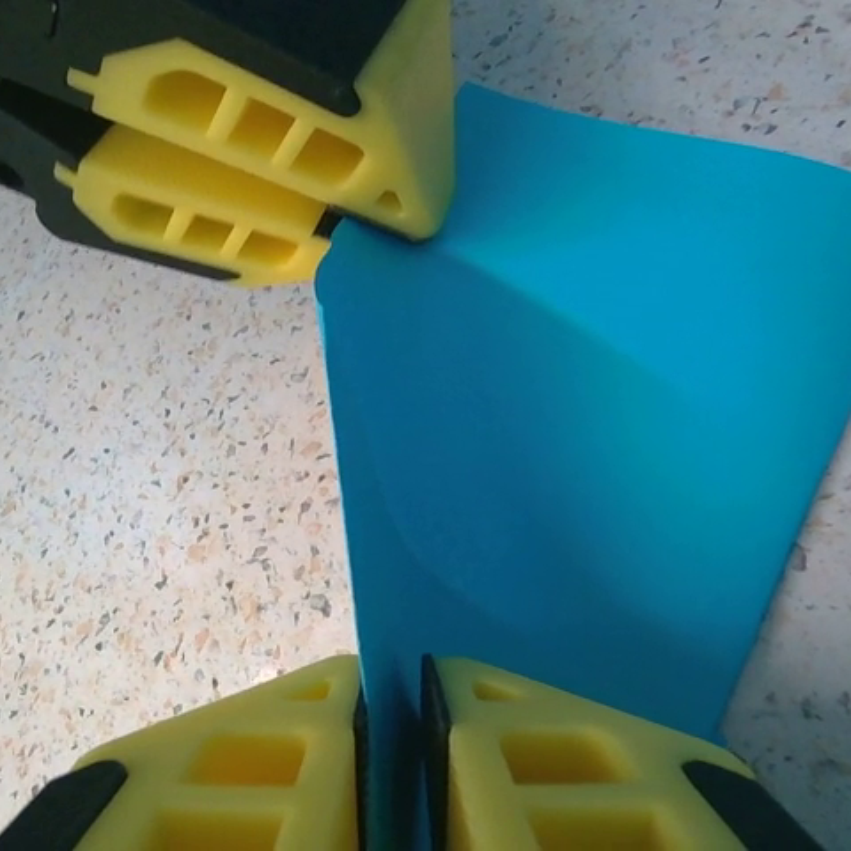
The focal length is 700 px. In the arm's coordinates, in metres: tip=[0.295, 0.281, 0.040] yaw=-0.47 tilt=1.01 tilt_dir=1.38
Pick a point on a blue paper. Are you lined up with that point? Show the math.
Blue paper: pixel (596, 389)
Where the gripper would land if lowered straight down: (399, 690)
Offset right in the image: about 0.029 m
Offset up in the image: about 0.053 m
Image right, in the arm's axes = (cos(yaw), sin(yaw)) = (cos(-0.47), sin(-0.47)) = (0.892, -0.453)
Image up, in the arm's axes = (-sin(yaw), cos(yaw)) = (0.453, 0.892)
Move = offset right * image right + offset up * image up = 0.029 * (0.892, -0.453) + 0.053 * (0.453, 0.892) = (0.050, 0.034) m
Goal = tip + move = (0.295, 0.281) + (0.050, 0.034) = (0.345, 0.315) m
Distance to move = sqrt(0.050^2 + 0.034^2) = 0.060 m
Lined up (within 0.02 m)? 0.060 >= 0.02, so no
